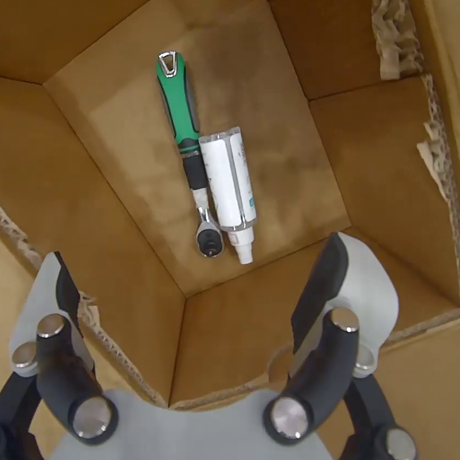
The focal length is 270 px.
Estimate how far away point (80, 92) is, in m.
0.259
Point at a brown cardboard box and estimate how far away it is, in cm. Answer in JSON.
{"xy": [37, 44], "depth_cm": 19.3}
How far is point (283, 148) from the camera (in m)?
0.276
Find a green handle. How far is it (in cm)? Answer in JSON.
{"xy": [171, 70], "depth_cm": 23.6}
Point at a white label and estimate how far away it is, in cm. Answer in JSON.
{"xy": [236, 142], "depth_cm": 24.4}
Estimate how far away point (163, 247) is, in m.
0.318
